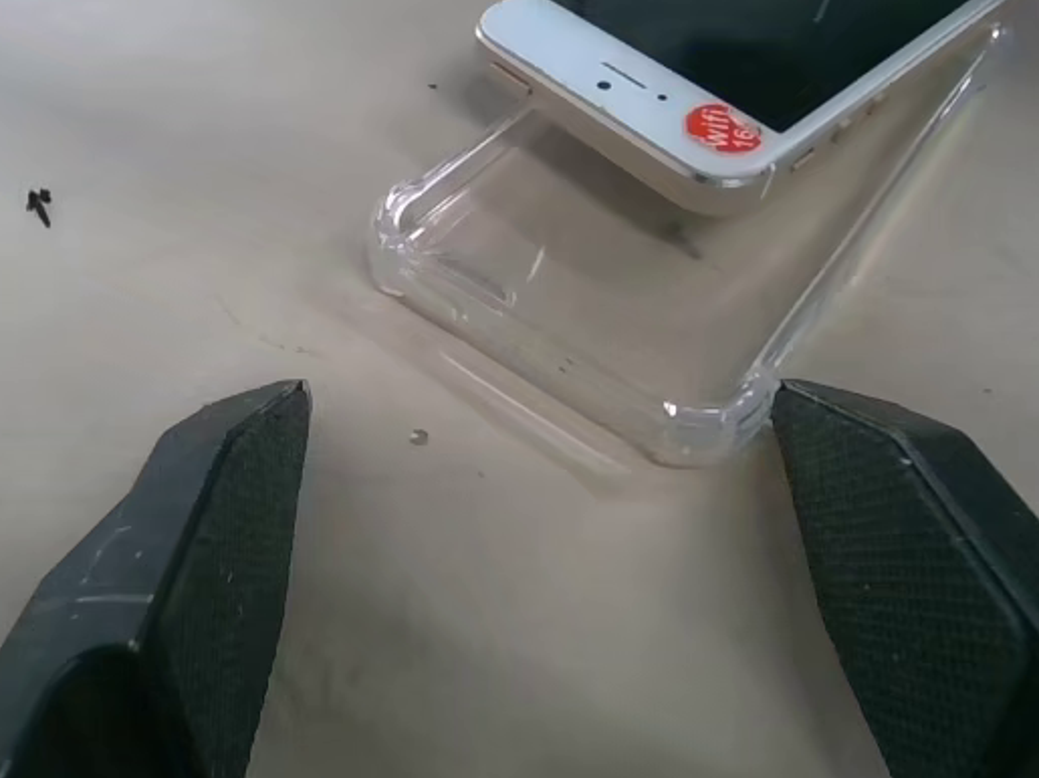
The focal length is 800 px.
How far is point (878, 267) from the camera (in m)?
0.120
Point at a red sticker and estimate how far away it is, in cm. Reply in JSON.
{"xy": [715, 125], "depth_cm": 11.1}
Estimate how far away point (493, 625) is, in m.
0.090
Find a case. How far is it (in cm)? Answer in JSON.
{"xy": [656, 317], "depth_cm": 11.4}
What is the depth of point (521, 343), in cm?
11.2
